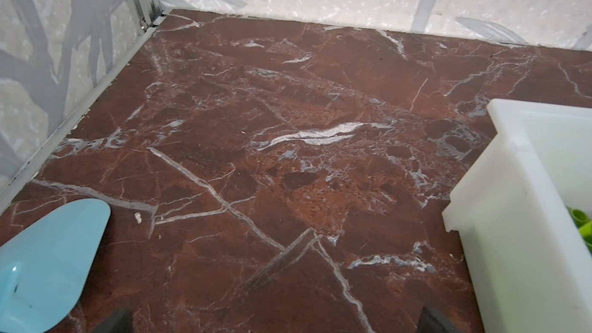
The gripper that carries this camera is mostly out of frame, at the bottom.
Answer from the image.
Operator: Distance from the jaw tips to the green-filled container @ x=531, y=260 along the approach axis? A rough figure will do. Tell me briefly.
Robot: Approx. 32 millimetres.
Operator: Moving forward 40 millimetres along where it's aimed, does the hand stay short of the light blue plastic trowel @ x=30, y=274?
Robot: yes
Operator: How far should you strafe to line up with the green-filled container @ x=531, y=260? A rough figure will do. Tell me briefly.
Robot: About 115 millimetres to the right, I think.
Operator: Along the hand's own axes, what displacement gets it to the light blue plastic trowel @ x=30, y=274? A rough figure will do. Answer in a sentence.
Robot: You'd move 131 millimetres to the left, 33 millimetres down and 53 millimetres forward.
